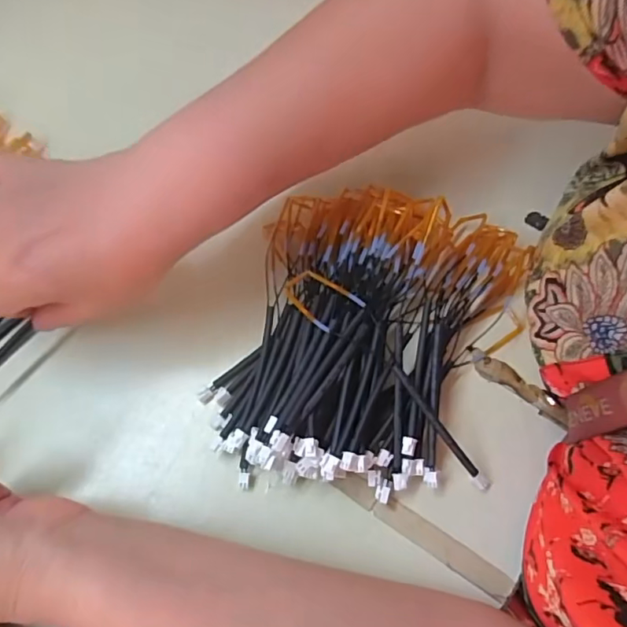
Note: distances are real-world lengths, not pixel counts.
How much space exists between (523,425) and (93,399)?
268mm

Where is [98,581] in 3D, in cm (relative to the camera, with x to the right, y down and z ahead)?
(-9.5, 11.9, 22.7)

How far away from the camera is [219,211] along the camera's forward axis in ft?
0.907

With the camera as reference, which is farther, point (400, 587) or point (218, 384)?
point (218, 384)

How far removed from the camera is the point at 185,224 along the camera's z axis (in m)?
0.274

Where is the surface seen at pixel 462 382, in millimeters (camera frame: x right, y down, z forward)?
(93, 45, 326)

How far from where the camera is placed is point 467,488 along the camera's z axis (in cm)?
30.0

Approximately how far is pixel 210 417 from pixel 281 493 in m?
0.064

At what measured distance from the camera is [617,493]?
8.75 inches

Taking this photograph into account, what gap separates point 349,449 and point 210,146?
16.8 centimetres

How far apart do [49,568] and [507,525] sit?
0.237 metres

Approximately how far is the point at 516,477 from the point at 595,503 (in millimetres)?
74

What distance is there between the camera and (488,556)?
0.286 m

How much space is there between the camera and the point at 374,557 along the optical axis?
0.291m

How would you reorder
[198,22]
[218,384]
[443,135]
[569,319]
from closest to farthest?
[569,319], [218,384], [443,135], [198,22]

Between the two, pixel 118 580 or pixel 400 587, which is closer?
pixel 118 580

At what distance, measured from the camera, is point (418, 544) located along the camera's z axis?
29.3 cm

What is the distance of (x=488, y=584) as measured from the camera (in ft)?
0.920

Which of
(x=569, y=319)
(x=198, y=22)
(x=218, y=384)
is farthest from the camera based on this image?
(x=198, y=22)

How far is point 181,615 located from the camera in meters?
0.220

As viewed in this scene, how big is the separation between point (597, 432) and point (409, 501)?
11.0 centimetres

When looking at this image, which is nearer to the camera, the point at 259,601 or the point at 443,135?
the point at 259,601

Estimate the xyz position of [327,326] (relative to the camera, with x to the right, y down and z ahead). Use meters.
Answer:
(0.009, 0.009, 0.307)
